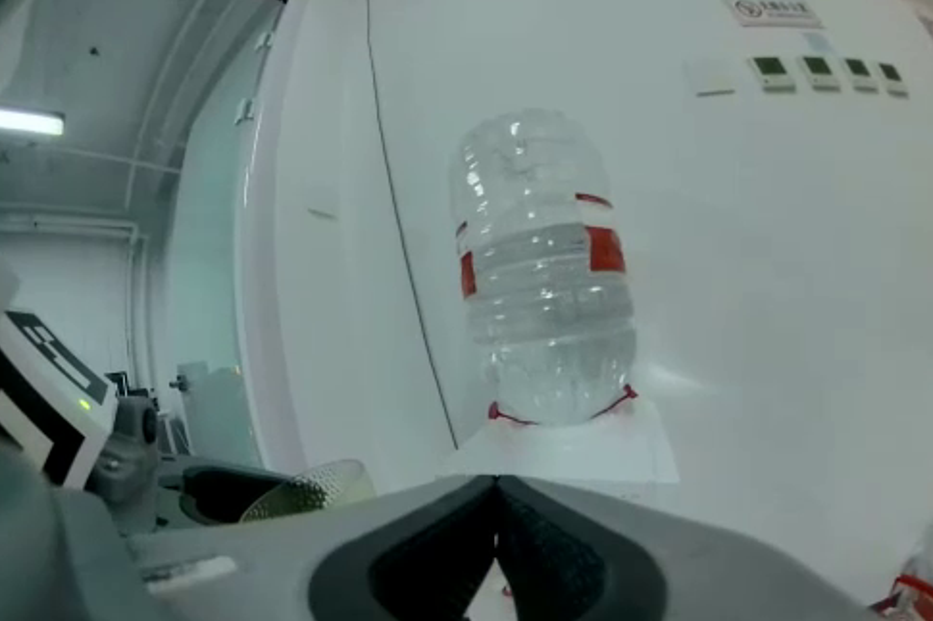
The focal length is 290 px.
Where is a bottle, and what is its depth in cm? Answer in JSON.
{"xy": [543, 270], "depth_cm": 33.9}
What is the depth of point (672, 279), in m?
0.494
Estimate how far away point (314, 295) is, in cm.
71.4
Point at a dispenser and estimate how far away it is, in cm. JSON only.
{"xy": [554, 454], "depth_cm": 34.3}
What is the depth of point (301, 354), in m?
0.661
